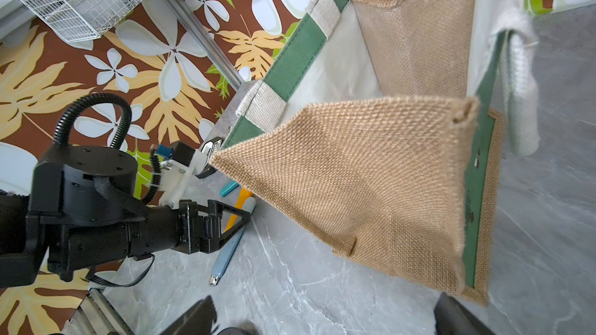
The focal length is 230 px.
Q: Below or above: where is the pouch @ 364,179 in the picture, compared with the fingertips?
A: above
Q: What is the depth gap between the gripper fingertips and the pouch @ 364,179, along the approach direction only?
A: about 10.9 cm
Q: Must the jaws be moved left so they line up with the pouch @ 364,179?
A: no
